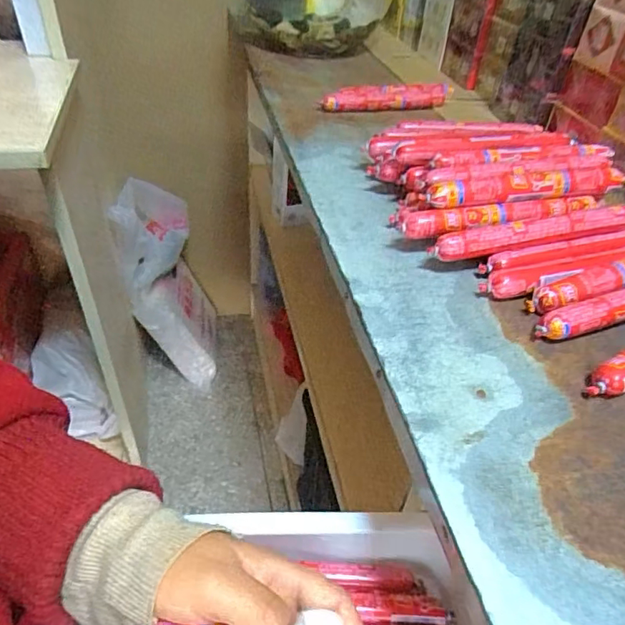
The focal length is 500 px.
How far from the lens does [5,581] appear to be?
255mm

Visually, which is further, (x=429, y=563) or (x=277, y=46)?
(x=277, y=46)

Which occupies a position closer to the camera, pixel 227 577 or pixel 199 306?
pixel 227 577

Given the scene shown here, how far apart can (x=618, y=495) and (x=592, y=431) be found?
0.037 m

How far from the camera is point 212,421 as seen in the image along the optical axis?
1226 mm

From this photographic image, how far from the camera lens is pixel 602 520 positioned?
0.227 m

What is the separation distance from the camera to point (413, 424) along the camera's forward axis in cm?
26.2

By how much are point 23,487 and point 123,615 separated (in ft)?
0.294

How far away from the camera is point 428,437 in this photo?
0.838 ft

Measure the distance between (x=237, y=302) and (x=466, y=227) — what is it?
119.9 cm

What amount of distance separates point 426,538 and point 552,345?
15.1cm

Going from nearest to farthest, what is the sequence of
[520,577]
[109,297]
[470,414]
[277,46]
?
[520,577], [470,414], [277,46], [109,297]

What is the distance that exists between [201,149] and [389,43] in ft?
1.712

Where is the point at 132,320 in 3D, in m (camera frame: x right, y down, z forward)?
(-0.404, 0.018, 1.127)

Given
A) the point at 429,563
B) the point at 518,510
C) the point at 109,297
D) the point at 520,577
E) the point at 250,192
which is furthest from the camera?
the point at 250,192

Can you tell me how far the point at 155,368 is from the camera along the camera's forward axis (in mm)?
1336

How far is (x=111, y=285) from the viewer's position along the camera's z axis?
1058 millimetres

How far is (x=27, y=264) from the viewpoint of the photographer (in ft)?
3.877

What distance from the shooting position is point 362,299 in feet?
1.101

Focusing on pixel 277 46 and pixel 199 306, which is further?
pixel 199 306

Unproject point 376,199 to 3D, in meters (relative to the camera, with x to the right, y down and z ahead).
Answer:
(0.056, -0.099, 0.442)

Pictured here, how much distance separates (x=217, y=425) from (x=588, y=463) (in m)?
1.053

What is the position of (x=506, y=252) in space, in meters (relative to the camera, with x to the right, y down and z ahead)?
(0.139, -0.043, 0.358)
